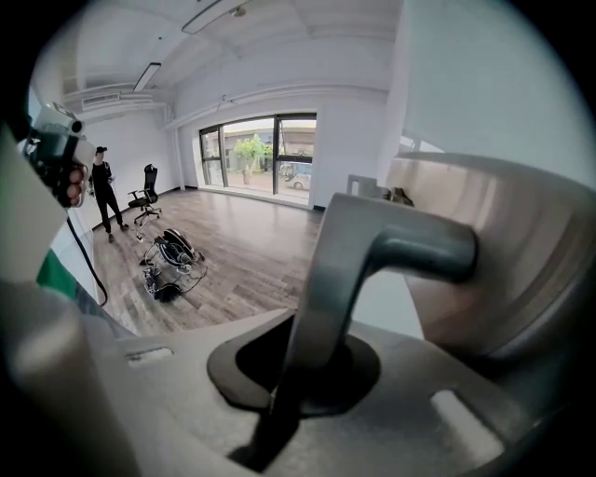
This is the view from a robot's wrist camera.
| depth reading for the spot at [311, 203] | 2.7 metres. |
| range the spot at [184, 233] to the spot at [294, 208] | 2.0 metres. |
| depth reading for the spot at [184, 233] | 1.8 metres. |
